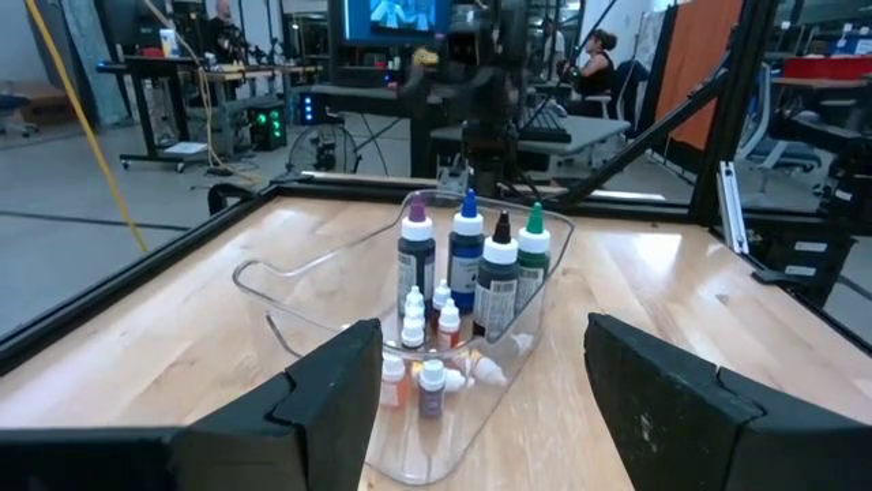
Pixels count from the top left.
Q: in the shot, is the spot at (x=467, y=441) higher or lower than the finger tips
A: lower
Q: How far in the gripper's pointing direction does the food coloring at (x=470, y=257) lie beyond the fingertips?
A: 243 millimeters
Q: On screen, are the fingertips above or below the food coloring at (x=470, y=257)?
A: below
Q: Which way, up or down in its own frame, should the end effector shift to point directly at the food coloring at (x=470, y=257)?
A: down
